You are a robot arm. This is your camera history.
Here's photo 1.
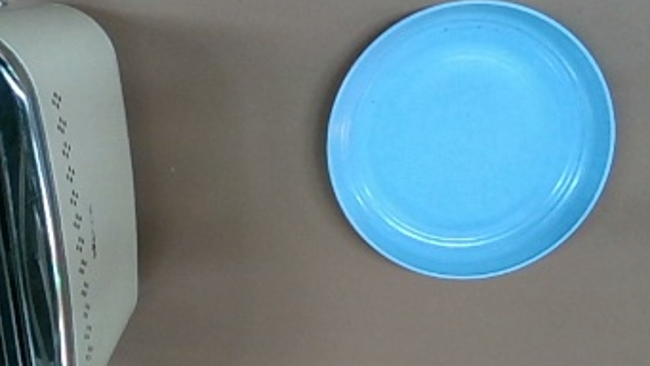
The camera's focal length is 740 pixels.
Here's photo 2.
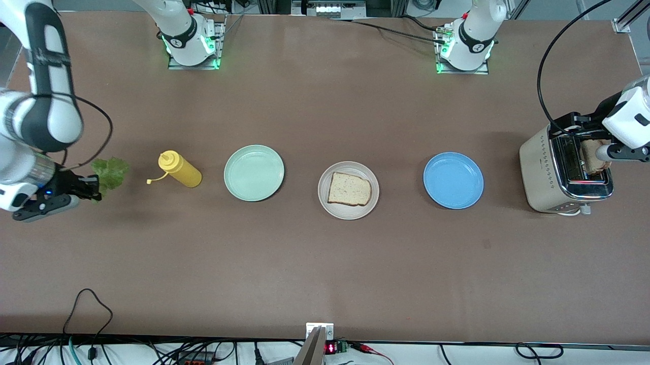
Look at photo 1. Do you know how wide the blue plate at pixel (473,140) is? 202 mm
